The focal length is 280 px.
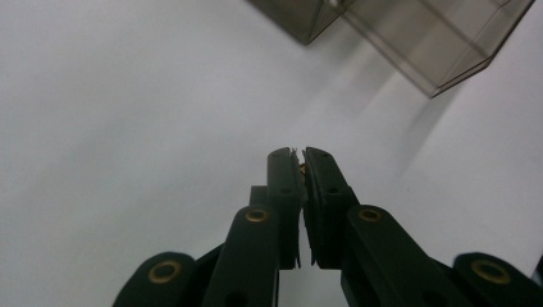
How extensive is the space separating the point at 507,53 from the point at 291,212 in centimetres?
21.7

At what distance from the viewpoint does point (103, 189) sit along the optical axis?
138mm

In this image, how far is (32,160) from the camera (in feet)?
0.450

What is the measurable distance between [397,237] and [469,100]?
16.3 cm

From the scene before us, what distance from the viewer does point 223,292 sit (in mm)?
50

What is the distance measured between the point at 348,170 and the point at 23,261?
0.165 m

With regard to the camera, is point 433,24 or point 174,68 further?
point 433,24

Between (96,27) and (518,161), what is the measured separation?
0.267m

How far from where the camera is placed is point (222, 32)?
16.8 centimetres

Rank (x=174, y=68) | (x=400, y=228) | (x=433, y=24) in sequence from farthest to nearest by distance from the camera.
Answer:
1. (x=433, y=24)
2. (x=174, y=68)
3. (x=400, y=228)

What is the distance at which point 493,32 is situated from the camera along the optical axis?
0.197m

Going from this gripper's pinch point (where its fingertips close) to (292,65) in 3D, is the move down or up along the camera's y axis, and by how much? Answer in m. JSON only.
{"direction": "up", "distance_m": 0.061}

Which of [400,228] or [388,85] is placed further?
[388,85]

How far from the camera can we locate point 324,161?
0.313ft

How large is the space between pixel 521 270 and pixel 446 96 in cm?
10.9

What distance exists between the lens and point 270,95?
0.162m

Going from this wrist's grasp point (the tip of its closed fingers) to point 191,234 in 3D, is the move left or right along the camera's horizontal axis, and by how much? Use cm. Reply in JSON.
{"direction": "left", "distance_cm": 5.0}

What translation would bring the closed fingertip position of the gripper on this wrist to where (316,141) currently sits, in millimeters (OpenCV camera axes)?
(16, -15, 45)

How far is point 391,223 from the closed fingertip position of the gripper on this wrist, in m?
0.050

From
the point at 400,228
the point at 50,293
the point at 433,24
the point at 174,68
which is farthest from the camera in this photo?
the point at 433,24

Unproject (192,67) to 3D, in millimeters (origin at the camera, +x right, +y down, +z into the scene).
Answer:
(-46, -50, 160)

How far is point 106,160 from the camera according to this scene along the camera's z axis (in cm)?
14.2

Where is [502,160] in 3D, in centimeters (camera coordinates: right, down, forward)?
(14.4, 0.4, 17.2)

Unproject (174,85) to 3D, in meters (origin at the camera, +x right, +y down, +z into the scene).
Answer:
(-0.055, -0.039, 0.156)

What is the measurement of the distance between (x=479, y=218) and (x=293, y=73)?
13.8 centimetres

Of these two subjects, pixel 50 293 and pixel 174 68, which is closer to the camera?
pixel 50 293

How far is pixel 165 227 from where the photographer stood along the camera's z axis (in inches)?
5.42
